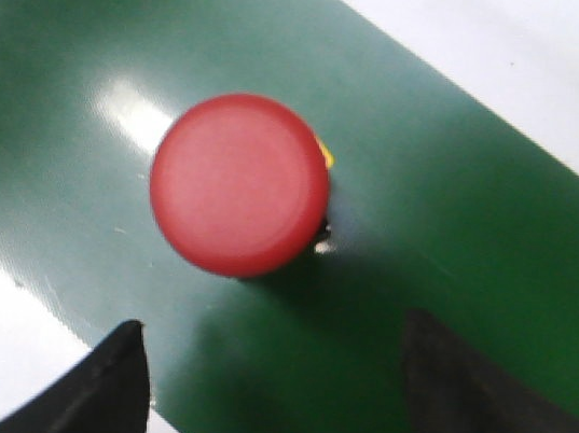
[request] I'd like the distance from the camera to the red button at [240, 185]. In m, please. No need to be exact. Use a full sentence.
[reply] The camera is separated from the red button at [240, 185] by 0.10 m.
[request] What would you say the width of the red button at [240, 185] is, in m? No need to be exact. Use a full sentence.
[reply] The red button at [240, 185] is roughly 0.03 m across.
